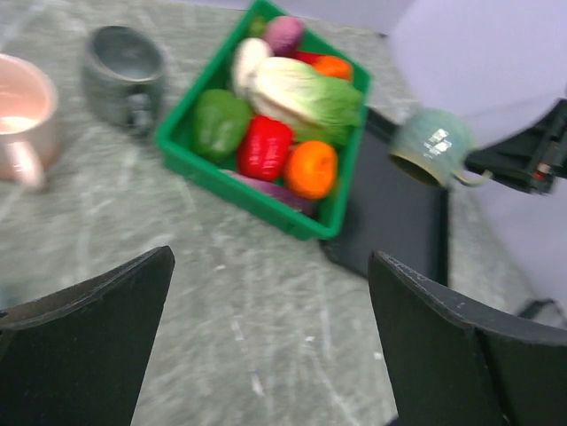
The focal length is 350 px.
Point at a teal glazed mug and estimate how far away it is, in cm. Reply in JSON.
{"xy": [431, 144], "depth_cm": 45.4}
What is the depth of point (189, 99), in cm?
42.1
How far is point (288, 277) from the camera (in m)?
0.454
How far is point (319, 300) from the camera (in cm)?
46.1
